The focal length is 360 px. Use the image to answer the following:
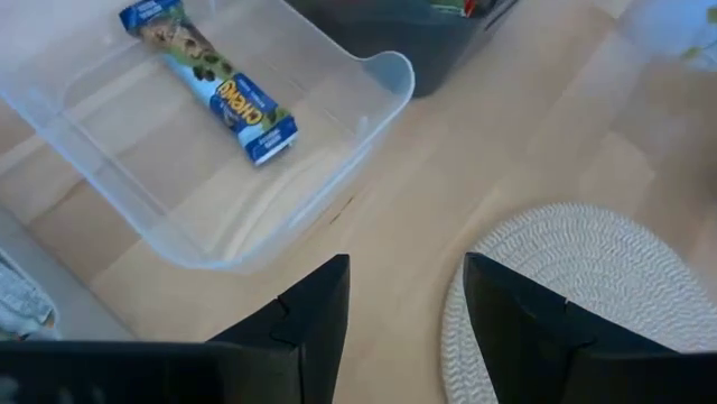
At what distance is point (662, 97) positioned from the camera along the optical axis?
31.0 centimetres

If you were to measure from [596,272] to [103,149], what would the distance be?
322 mm

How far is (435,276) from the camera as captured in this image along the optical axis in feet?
0.742

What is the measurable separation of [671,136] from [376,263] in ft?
0.895

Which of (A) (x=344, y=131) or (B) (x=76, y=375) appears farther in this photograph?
(A) (x=344, y=131)

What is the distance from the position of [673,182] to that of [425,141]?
20.2 cm

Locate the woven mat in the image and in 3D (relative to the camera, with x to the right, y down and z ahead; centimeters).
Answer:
(583, 279), at (14.4, 4.8, 23.4)

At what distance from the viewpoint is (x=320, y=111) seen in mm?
252

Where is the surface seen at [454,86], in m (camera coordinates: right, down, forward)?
(0.071, -0.091, 0.278)

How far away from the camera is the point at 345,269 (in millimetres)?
96

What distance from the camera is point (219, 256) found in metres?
0.209

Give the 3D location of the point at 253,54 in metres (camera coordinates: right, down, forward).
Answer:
(-0.077, -0.108, 0.258)

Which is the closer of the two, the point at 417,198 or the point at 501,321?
the point at 501,321

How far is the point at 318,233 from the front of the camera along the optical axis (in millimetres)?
223

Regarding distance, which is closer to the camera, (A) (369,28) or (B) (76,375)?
(B) (76,375)

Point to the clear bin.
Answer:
(224, 168)

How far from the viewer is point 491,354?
8.4 centimetres

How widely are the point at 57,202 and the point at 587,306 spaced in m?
0.324

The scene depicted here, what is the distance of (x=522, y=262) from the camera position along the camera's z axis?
0.232 metres

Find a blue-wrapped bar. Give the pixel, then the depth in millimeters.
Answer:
[213,83], 219 millimeters
